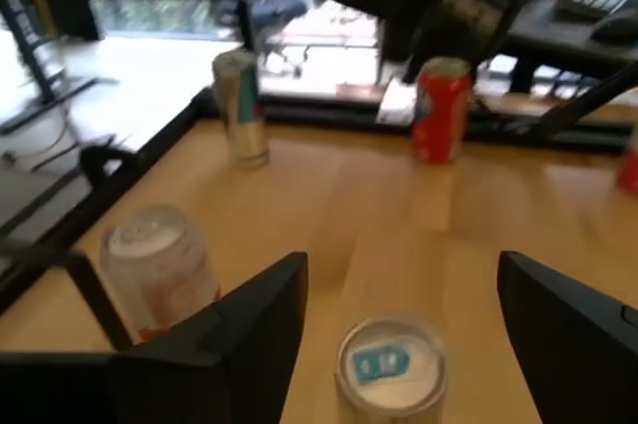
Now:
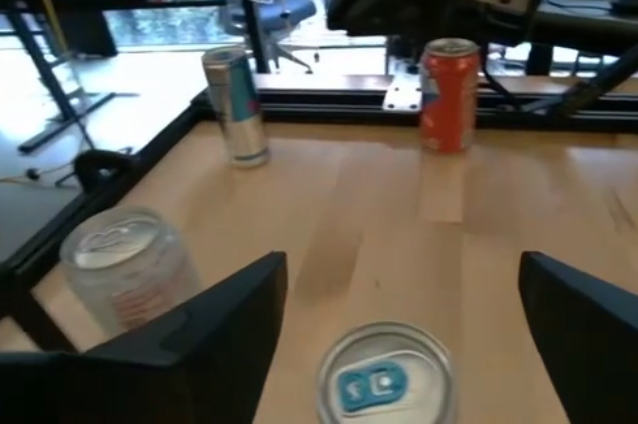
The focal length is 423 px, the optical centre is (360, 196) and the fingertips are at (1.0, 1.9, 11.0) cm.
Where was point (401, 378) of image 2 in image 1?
[404, 357]
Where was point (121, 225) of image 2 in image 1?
[151, 220]
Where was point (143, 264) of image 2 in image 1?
[171, 257]
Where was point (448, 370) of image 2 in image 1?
[441, 351]
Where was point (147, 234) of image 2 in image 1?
[175, 230]
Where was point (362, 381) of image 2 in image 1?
[373, 359]
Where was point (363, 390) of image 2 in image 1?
[374, 366]
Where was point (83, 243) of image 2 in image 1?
[117, 234]
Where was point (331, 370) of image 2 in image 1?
[346, 349]
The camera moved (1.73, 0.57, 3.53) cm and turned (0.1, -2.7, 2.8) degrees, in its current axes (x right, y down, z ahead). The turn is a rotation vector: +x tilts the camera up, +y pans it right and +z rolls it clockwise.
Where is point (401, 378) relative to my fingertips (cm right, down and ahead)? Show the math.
Match in image 1: (404, 357)
Lens distortion: small
Without the rotation = (404, 357) rotated by (-0.1, 2.7, -2.8) degrees = (432, 356)
Parallax in x = 432 − 401 = 31 px
Pixels from centre = 432 − 360 = 72 px
Depth = (focal length × move right − pixels from centre × move ahead) / parallax = (423 × 1.73 − 72 × 3.53) / 31 = (731.79 − 254.16) / 31 = 477.63 / 31 = 15.4 cm
Right of the camera = (x − centre x) × depth / focal length = (401 − 360) × 15.4 / 423 = 1.5 cm
Down from the camera = (y − centre y) × depth / focal length = (378 − 196) × 15.4 / 423 = 6.6 cm
From the fingertips = (right, down, depth) − fingertips = (1.5, 6.6, 15.4) − (1.0, 1.9, 11.0) = (0.5, 4.7, 4.4) cm
Between the fingers? no
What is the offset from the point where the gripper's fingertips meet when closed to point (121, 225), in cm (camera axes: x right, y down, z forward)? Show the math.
Match in image 1: (151, 220)
Lens distortion: small
Without the rotation = (151, 220) rotated by (-0.1, 2.7, -2.8) degrees = (177, 230)
Parallax in x = 177 − 121 = 56 px
Pixels from centre = 177 − 360 = -183 px
Depth = (focal length × move right − pixels from centre × move ahead) / parallax = (423 × 1.73 − (-183) × 3.53) / 56 = (731.79 − (-645.99)) / 56 = 1377.78 / 56 = 24.6 cm
Right of the camera = (x − centre x) × depth / focal length = (121 − 360) × 24.6 / 423 = -13.9 cm
Down from the camera = (y − centre y) × depth / focal length = (225 − 196) × 24.6 / 423 = 1.7 cm
From the fingertips = (right, down, depth) − fingertips = (-13.9, 1.7, 24.6) − (1.0, 1.9, 11.0) = (-14.9, -0.2, 13.6) cm
Between the fingers? no
